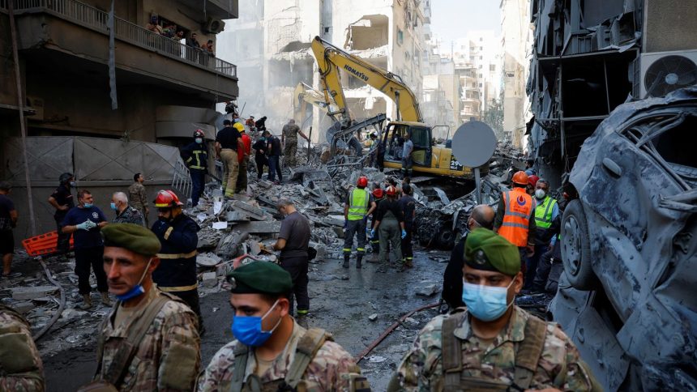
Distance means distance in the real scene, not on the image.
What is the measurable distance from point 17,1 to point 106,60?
2.20 m

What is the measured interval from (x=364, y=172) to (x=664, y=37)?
382 inches

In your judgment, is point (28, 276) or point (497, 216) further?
point (28, 276)

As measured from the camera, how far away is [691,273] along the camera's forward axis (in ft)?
9.17

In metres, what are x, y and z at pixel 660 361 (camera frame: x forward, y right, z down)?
(2.70, 1.76, 0.94)

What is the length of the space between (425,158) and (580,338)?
523 inches

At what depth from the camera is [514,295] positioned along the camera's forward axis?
6.44ft

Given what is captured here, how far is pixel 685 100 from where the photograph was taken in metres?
3.94

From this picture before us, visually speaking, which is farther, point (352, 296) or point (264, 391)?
point (352, 296)

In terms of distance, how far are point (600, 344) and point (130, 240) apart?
3508 mm

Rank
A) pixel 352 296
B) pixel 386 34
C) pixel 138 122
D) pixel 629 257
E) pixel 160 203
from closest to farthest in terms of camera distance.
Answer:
pixel 629 257
pixel 160 203
pixel 352 296
pixel 138 122
pixel 386 34

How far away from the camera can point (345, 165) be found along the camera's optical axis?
18.3m

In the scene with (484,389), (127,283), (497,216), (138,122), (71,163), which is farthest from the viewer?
(138,122)

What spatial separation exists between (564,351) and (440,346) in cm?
46

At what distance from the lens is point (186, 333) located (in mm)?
2387

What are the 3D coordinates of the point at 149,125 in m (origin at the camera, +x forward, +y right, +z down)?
(16.42, -6.82, -2.43)

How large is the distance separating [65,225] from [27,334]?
16.0ft

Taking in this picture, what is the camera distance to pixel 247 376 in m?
1.95

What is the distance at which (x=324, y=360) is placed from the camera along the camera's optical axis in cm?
199

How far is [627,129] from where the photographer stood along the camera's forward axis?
4102 millimetres

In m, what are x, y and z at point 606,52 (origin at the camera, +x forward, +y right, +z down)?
(11.20, 6.03, -3.36)

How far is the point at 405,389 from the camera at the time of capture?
6.47 feet

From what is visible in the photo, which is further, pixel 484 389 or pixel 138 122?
pixel 138 122
